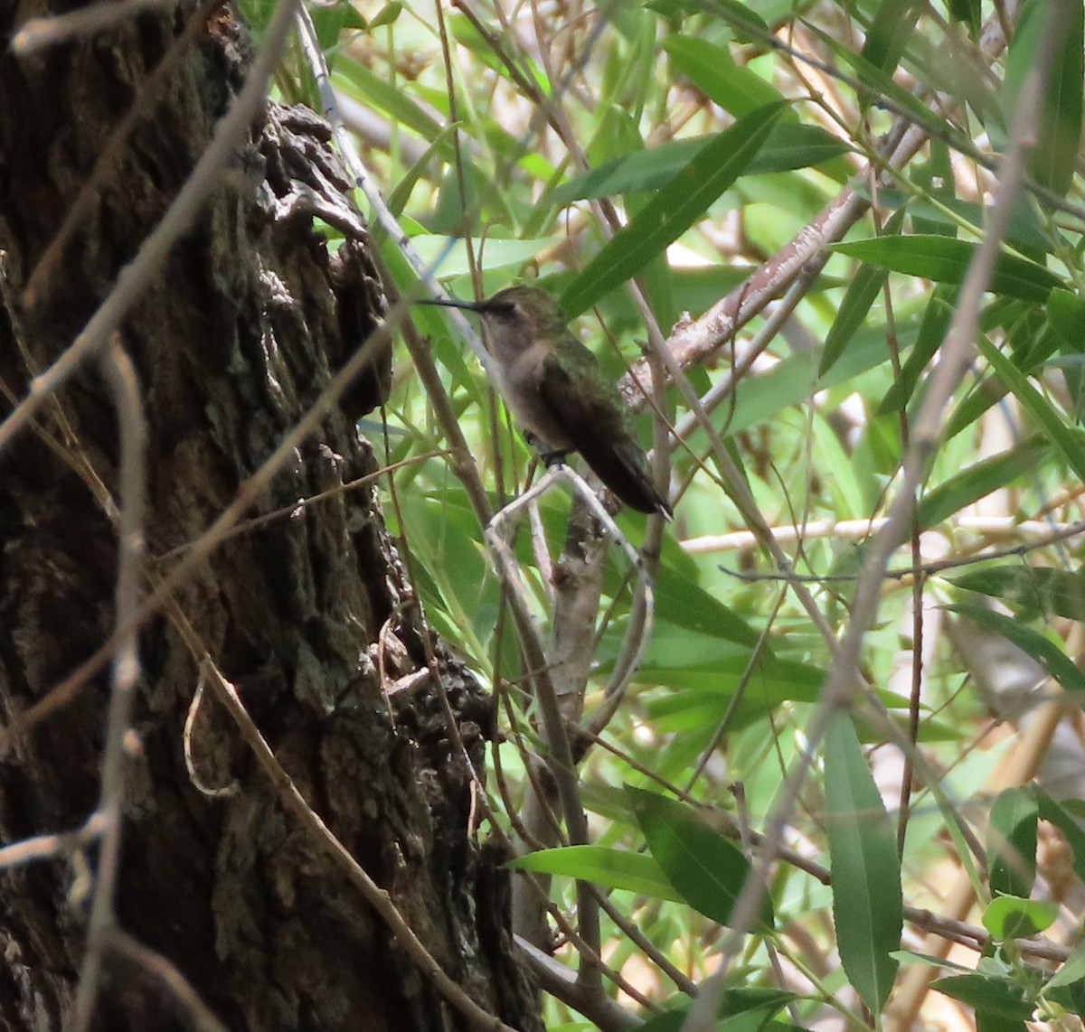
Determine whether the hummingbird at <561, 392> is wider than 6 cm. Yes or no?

no

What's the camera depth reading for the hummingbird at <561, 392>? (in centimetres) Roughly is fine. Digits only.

54

